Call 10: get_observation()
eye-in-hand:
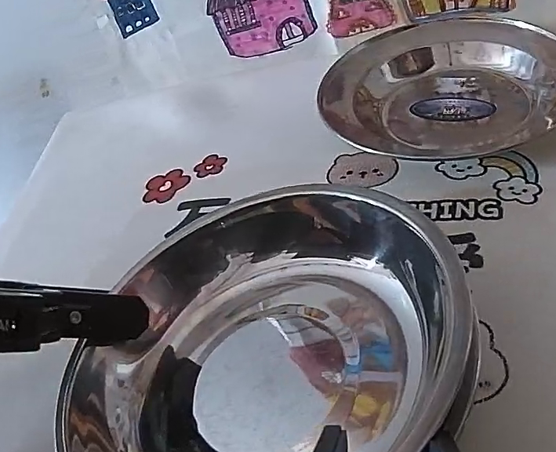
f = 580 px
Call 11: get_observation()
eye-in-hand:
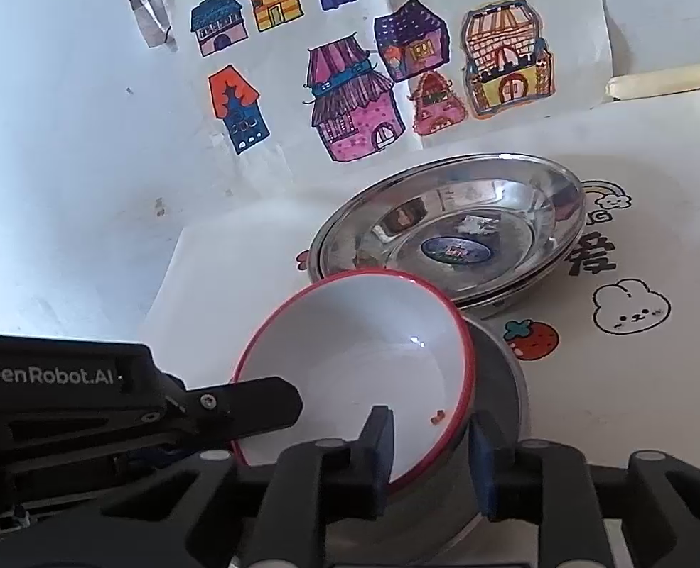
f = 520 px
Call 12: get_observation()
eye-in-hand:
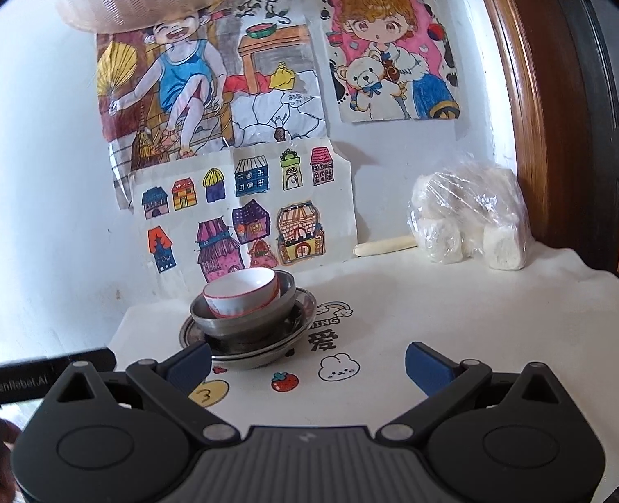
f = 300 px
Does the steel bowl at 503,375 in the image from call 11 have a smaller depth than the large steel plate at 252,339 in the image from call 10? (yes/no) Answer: yes
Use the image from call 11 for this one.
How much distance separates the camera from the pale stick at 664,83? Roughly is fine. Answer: 396 mm
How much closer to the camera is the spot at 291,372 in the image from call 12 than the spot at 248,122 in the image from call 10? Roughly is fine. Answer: 103 mm
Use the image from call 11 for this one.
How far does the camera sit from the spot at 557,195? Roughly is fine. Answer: 293 mm
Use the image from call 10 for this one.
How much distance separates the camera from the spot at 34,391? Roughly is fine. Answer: 277 mm
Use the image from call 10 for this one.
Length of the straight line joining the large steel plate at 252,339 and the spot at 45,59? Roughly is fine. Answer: 389 mm
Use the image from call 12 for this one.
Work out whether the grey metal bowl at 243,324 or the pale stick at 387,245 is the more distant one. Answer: the pale stick
